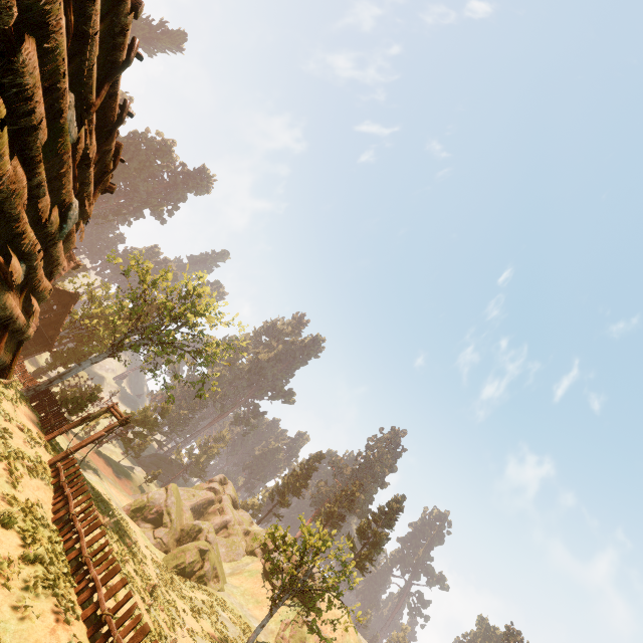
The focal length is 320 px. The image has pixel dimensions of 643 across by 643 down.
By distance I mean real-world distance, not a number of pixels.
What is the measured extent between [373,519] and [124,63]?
5577cm

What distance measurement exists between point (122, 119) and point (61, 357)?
50302 mm

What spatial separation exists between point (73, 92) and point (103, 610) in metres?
12.8

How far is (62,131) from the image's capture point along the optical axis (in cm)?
532

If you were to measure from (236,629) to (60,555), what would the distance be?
75.6ft

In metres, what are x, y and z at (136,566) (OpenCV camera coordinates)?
(-11.56, 15.25, 20.05)

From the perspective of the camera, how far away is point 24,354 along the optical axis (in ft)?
104

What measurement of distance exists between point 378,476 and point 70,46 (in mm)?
80420

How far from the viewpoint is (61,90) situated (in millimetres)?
4680

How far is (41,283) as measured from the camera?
7734 mm

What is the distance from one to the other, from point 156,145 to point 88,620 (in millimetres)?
87962

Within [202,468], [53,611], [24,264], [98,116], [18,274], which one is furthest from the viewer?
[202,468]

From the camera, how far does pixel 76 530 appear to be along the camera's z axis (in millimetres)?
11828

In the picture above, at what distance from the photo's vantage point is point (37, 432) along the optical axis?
17266 mm

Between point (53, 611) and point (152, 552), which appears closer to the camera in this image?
point (53, 611)

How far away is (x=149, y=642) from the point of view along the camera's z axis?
40.2 ft

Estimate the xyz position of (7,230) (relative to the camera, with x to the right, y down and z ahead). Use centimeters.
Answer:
(-500, -145, 512)

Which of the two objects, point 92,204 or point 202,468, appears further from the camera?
point 202,468

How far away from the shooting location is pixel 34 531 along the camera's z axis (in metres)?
10.3

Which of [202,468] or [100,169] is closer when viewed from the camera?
[100,169]

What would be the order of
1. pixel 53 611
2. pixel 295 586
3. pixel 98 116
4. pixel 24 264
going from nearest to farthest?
pixel 24 264, pixel 98 116, pixel 53 611, pixel 295 586

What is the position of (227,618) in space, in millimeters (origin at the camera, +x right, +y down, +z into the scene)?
(-7757, 24514, 26547)

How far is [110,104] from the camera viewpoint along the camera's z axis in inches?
277
